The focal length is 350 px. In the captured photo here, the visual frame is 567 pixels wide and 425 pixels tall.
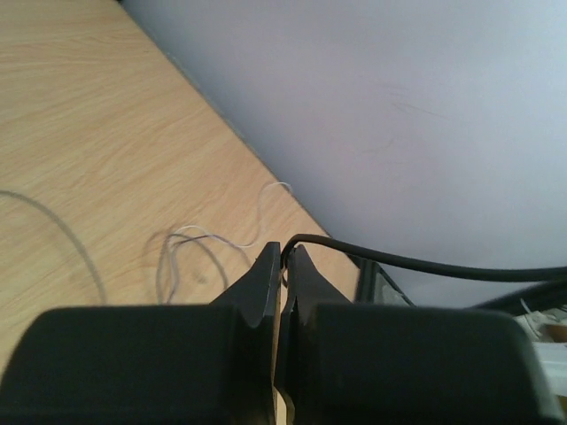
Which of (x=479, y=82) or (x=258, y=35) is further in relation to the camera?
(x=258, y=35)

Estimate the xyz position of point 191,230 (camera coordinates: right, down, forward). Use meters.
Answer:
(-0.125, 0.023, 0.472)

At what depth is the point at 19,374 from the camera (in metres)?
0.031

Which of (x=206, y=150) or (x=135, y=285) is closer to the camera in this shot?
(x=135, y=285)

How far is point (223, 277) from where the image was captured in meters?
0.471

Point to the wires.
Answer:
(426, 264)

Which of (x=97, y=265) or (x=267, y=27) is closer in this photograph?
(x=97, y=265)

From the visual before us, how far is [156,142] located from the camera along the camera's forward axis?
1.653 ft

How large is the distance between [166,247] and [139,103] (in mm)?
236

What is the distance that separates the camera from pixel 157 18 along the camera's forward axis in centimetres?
66.4

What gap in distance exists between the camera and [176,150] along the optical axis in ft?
1.726

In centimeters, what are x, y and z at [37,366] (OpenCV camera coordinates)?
(-2.2, 1.4, 3.1)

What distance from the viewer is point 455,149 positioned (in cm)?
63.4

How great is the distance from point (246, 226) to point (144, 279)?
201 millimetres

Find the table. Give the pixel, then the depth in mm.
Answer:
(88,106), 445 mm

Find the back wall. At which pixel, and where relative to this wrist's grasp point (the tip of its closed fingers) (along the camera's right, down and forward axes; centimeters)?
(400, 106), offset (21.6, -21.1, 47.5)

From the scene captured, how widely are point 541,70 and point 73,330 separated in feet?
2.285

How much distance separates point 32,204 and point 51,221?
0.024 metres

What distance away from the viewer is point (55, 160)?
37.9cm

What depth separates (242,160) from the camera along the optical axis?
2.083ft
